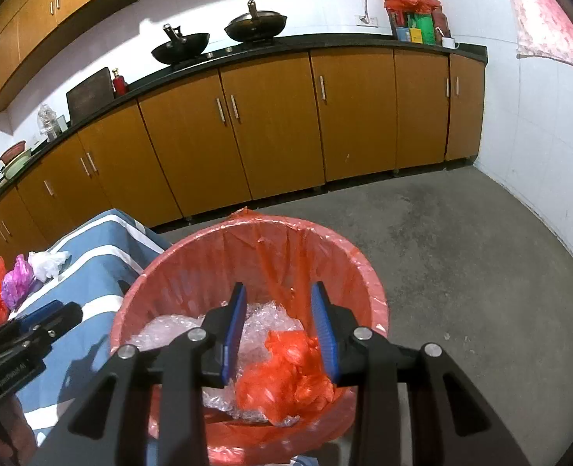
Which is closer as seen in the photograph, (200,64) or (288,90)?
(200,64)

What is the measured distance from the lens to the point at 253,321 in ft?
1.03

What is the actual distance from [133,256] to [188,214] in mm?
837

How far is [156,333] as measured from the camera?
209 mm

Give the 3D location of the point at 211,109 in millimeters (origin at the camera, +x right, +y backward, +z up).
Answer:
(-310, -867, 514)

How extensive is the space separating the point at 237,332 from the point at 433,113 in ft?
4.57

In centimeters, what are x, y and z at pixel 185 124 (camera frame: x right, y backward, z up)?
(-43.0, -88.2, 46.3)

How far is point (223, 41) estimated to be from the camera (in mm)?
1063

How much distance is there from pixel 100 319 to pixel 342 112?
1102mm

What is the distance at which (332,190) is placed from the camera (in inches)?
49.41

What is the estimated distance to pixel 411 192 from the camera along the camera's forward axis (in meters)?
1.13

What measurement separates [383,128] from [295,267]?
1017mm

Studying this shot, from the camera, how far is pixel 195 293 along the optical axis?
313 mm

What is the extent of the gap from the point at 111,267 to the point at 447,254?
1.04 m

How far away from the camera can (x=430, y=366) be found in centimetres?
5.8

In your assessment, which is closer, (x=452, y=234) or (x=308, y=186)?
(x=452, y=234)

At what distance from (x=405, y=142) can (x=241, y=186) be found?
35.05 inches

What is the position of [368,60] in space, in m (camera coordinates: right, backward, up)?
(0.372, -0.811, 0.759)

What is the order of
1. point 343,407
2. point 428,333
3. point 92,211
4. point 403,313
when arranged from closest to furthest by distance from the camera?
point 343,407 → point 428,333 → point 403,313 → point 92,211

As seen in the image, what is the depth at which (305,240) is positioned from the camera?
288 mm

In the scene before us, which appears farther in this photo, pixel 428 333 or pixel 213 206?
pixel 213 206

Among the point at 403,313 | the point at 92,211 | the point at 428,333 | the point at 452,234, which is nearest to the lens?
the point at 428,333

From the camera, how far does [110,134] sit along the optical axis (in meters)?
0.81
